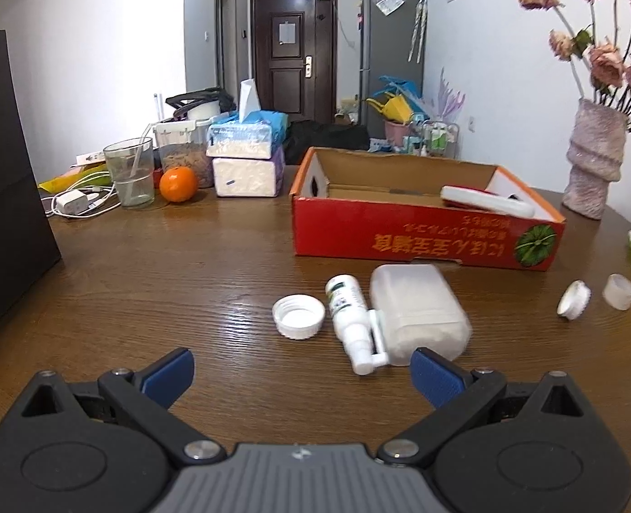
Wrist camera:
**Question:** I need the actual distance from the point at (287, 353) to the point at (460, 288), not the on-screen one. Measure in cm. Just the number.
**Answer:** 19.5

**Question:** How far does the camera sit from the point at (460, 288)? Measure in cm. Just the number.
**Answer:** 33.4

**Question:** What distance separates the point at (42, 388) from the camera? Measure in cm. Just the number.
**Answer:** 6.7

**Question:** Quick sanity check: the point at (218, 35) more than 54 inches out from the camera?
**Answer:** Yep.

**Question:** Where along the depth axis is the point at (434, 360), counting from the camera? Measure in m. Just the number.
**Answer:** 0.116

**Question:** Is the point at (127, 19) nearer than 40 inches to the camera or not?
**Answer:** Nope.

